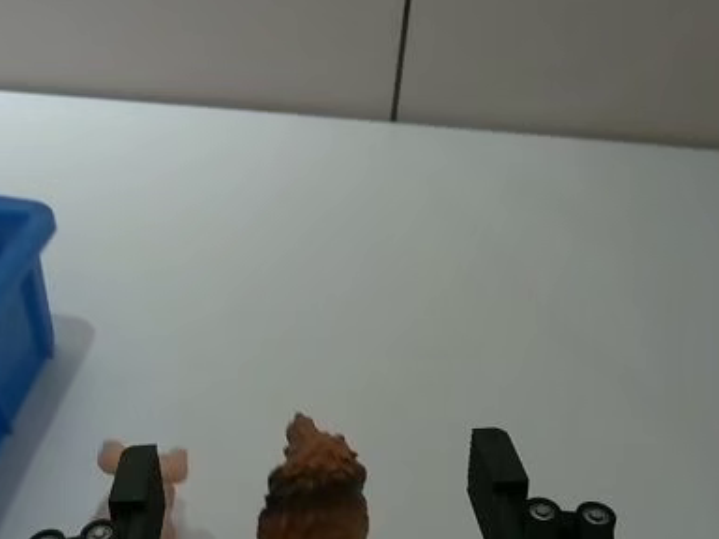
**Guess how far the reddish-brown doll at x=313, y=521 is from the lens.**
Around 22.3 centimetres.

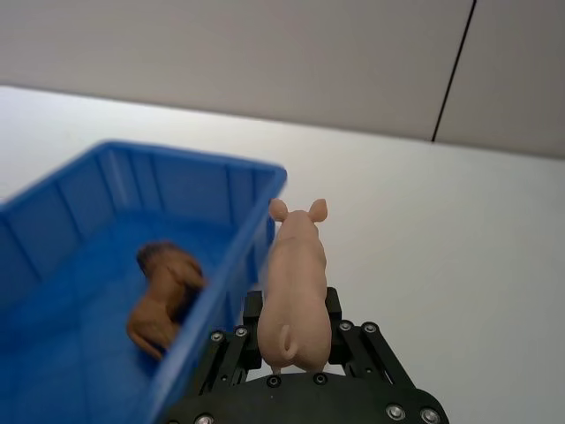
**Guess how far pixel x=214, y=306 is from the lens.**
Around 18.2 centimetres.

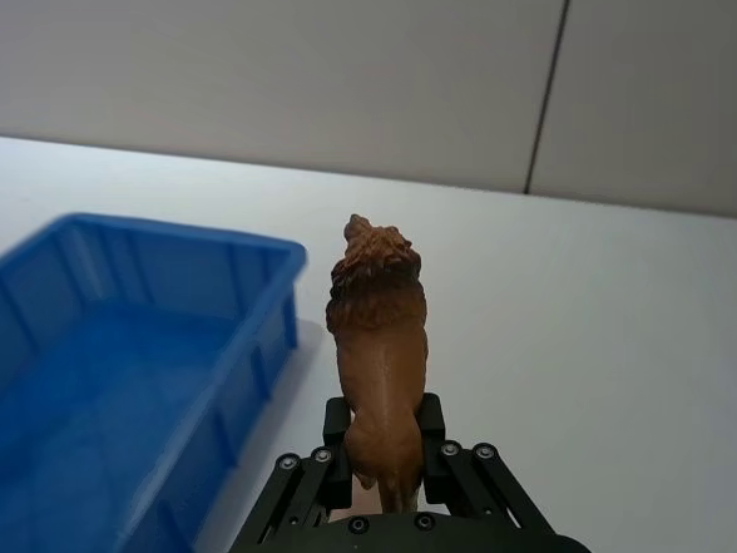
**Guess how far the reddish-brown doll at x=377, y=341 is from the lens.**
Around 15.9 centimetres.

